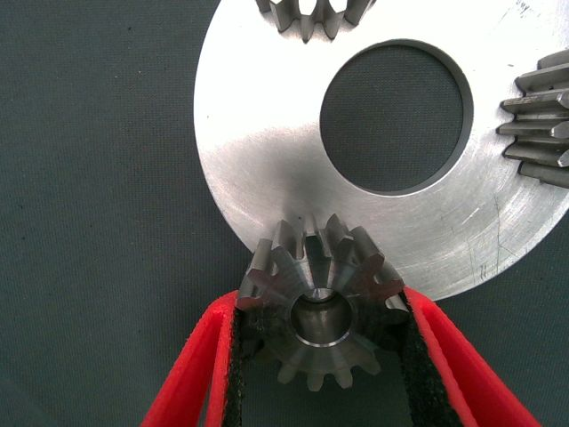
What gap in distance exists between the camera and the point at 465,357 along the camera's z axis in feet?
0.230

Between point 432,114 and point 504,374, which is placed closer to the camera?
point 432,114

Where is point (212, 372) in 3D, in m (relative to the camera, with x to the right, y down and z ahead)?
(-0.017, 0.035, 0.078)

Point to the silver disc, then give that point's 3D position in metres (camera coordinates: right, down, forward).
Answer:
[267, 151], at (-0.007, -0.024, 0.119)

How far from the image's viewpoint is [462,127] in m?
0.119

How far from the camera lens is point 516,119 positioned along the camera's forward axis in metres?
0.111

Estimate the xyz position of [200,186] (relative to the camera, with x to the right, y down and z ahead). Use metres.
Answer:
(-0.033, -0.013, 0.130)

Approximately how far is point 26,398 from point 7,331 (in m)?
0.035

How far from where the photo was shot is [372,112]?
0.121 metres

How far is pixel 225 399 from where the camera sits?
0.064m

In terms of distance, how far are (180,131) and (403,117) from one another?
8.0 cm

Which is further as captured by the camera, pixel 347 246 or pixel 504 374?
pixel 504 374

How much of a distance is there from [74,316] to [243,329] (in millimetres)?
107

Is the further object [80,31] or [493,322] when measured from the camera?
[493,322]

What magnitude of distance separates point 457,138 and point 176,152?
0.333 ft

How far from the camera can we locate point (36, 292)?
0.147 metres

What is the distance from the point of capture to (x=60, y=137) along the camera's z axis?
0.128 meters

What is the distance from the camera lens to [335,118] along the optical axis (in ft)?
0.399
